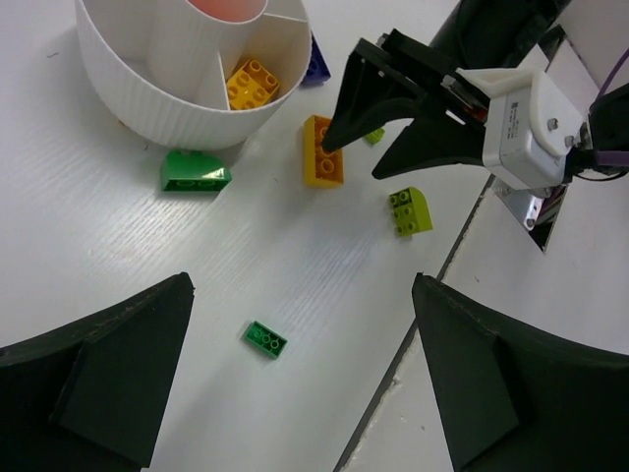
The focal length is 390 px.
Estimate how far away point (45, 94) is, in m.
0.273
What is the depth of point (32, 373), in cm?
6.8
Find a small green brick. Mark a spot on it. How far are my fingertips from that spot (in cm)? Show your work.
Where the fingertips would meet: at (300, 284), depth ≈ 14.9 cm
Small green brick: at (264, 340), depth ≈ 31.1 cm
Ahead = object depth - fingertip depth = 31.1 - 14.9 = 16.2 cm
Right of the fingertips ≈ -3.6 cm
Down from the fingertips ≈ 6.6 cm
Straight-line distance = √(ahead² + right² + down²) = √(16.2² + (-3.6)² + 6.6²) = 17.9 cm
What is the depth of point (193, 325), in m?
0.294
